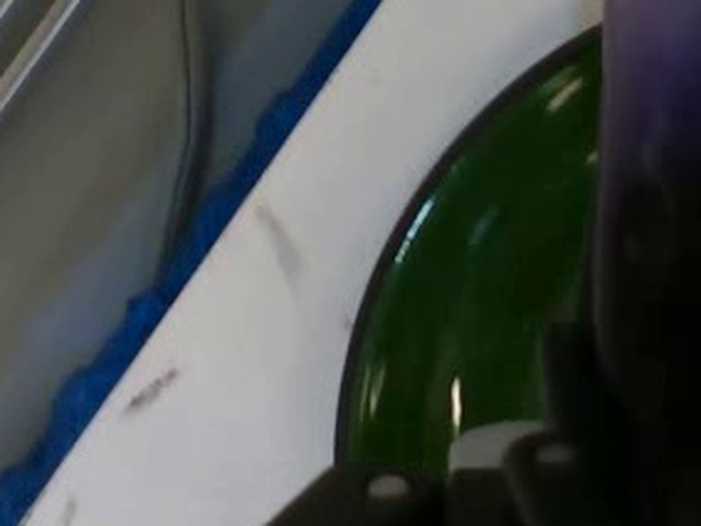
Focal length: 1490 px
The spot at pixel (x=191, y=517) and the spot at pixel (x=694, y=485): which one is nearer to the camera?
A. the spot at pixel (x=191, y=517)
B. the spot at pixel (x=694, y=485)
B

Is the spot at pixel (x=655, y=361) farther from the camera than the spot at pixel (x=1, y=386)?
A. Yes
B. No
B

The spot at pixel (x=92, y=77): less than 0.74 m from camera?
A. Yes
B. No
A

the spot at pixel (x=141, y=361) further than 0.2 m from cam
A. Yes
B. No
A

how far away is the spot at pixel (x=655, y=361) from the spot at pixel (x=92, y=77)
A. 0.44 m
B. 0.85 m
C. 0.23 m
A

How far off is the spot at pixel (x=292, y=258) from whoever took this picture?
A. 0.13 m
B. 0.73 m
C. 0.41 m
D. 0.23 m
C

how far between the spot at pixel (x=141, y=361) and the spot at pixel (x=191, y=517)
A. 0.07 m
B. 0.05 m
B

